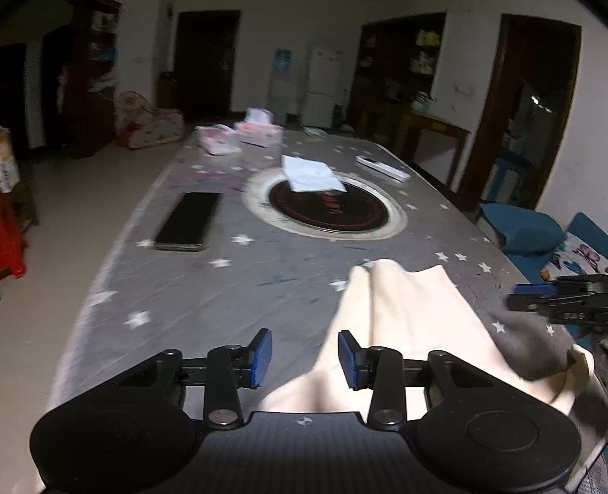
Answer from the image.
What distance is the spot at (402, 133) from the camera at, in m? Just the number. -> 1.95
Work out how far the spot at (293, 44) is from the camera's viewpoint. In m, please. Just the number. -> 3.54
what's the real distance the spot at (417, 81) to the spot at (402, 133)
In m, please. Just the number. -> 1.53
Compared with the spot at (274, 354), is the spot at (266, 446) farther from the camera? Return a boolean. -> false
